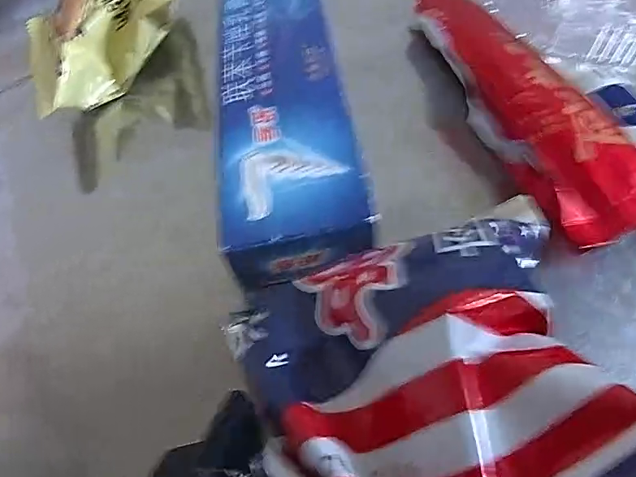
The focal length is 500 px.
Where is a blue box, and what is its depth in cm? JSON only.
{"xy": [296, 210], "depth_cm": 12.4}
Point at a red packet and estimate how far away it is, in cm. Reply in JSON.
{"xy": [558, 143], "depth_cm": 15.8}
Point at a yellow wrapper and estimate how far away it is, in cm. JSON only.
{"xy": [111, 15], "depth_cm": 15.5}
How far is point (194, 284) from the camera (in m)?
0.143
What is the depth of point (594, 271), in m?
0.157
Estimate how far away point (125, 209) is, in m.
0.153
